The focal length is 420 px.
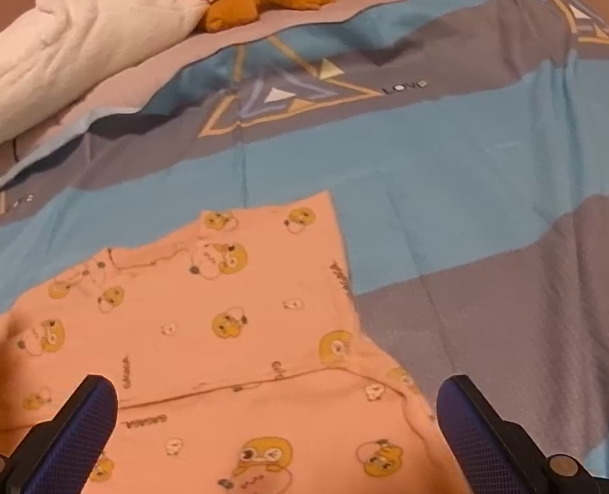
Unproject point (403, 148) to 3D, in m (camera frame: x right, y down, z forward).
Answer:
(0.103, -0.102, 0.414)

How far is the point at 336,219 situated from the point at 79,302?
0.811ft

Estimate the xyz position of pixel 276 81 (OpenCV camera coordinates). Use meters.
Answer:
(-0.039, -0.243, 0.575)

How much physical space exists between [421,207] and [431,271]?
0.241 feet

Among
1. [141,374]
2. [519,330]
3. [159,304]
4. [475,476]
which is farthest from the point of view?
[159,304]

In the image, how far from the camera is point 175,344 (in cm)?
29.2

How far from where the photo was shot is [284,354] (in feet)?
0.88

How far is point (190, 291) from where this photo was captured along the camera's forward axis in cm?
32.6

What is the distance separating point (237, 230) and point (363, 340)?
0.520 ft

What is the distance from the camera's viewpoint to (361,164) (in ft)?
1.34

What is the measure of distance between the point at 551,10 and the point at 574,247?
49.2 cm

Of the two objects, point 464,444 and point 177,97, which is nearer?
point 464,444

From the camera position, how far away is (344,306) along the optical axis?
0.28 metres

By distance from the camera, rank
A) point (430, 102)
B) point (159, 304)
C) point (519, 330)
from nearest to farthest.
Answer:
point (519, 330) < point (159, 304) < point (430, 102)

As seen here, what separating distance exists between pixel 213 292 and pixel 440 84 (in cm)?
39.6

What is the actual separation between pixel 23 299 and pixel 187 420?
252 millimetres

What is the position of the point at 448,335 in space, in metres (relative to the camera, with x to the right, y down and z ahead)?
(0.096, 0.057, 0.259)

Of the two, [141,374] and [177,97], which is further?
[177,97]

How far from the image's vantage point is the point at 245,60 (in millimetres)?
554

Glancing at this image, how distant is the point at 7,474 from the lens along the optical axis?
59mm

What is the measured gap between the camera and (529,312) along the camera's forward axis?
0.25m

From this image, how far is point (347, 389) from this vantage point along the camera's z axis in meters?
0.24

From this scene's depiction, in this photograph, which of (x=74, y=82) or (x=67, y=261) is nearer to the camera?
(x=67, y=261)
